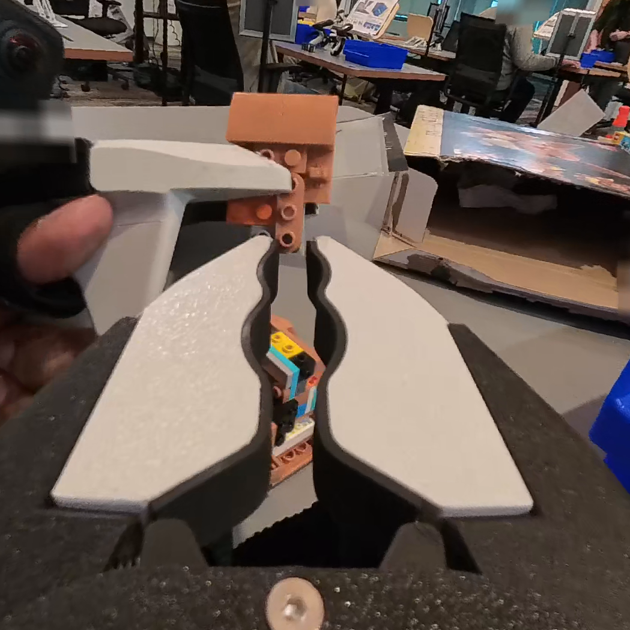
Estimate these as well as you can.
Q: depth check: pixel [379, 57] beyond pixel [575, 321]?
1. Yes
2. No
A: 1. Yes
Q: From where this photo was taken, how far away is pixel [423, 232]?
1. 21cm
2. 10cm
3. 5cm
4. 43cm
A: 4. 43cm
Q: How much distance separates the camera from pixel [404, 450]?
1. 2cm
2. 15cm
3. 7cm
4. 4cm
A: 3. 7cm
